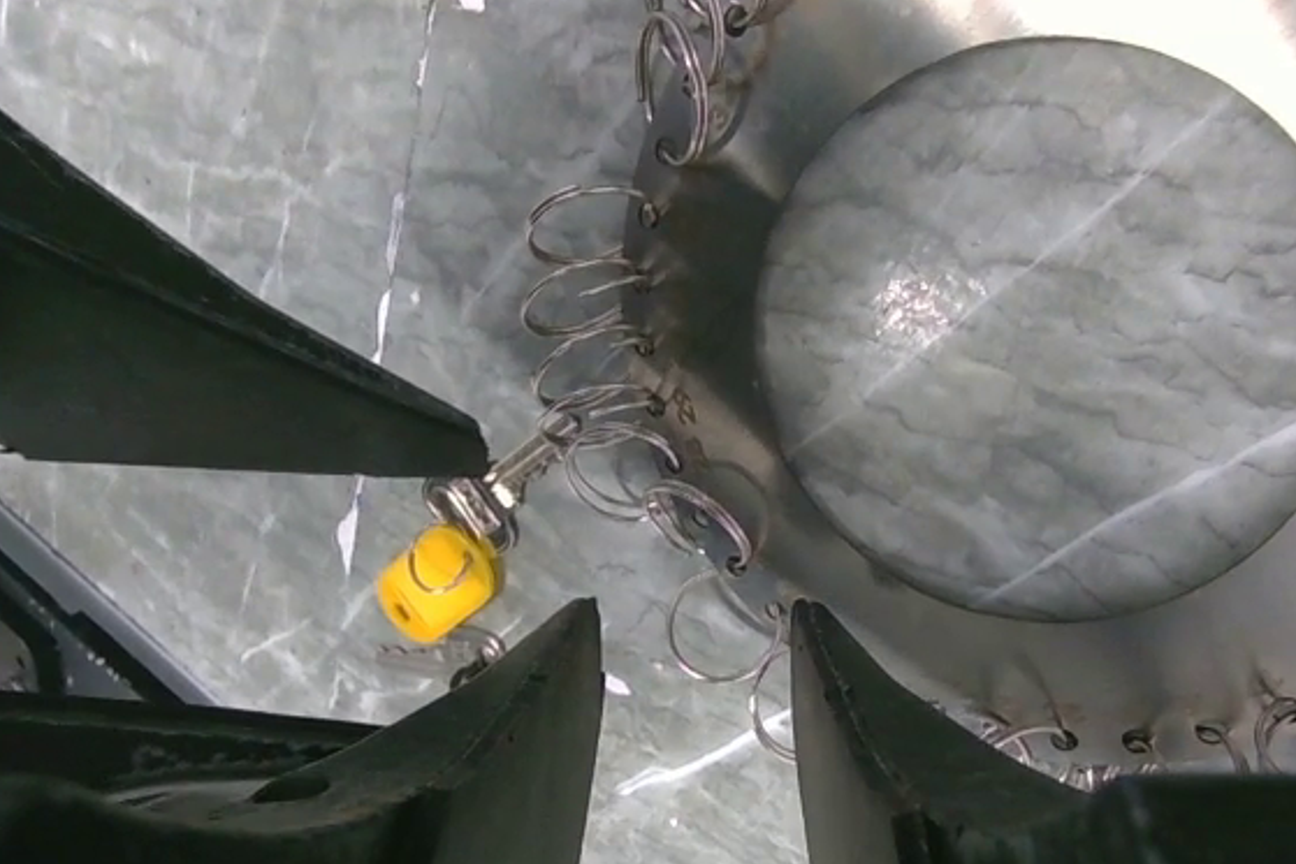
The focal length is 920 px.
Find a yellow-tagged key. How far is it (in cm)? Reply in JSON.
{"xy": [441, 582], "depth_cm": 21.7}
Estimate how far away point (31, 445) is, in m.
0.14
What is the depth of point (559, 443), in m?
0.19
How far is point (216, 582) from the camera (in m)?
0.29
